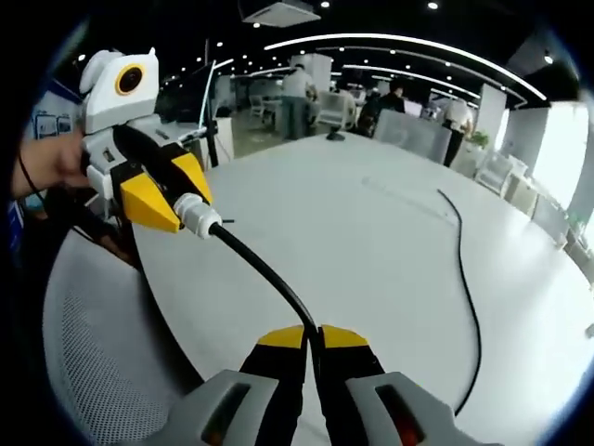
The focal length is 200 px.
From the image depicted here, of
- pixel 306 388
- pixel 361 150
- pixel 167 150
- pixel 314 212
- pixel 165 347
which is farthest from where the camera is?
pixel 361 150

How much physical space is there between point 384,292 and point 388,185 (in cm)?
38.6

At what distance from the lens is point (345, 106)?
8.211 ft

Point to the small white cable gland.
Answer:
[197,215]

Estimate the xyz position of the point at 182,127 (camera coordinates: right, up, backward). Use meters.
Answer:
(-0.468, 0.393, -0.559)

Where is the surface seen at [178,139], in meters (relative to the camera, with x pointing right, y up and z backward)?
(-0.386, 0.277, -0.456)

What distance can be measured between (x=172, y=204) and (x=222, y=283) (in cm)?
20.2

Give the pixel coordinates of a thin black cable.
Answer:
(270,275)

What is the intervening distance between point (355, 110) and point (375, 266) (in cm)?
329.0

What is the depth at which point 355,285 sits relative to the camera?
28.1 centimetres

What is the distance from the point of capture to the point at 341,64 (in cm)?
393.6

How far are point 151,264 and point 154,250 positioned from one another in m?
0.039

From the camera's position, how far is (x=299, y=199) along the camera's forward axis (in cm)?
46.1

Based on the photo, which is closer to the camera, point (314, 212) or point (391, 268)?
point (391, 268)

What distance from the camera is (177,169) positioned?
0.366ft

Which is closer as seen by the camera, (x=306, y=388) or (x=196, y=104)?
(x=306, y=388)

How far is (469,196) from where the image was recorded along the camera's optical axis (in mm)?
566

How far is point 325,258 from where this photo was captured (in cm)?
32.1

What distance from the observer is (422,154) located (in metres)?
0.889
